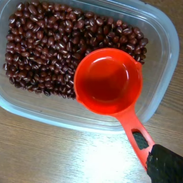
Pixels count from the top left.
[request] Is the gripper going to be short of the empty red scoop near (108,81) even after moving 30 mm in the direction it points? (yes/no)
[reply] Yes.
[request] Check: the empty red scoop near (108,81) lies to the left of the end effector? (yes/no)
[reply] No.
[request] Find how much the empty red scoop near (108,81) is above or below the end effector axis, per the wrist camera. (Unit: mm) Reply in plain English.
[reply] Around 15 mm up, I think.
